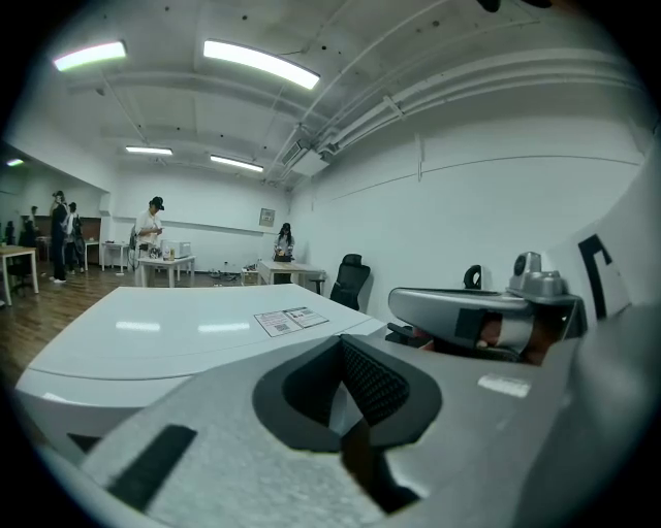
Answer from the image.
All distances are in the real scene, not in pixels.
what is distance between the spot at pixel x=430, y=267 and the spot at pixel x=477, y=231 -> Roughly 1.9 feet
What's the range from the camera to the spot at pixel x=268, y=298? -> Roughly 1.0 feet
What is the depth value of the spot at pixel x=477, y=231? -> Roughly 3.5 feet
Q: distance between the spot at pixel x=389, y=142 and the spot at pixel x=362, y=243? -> Roughly 5.2 feet
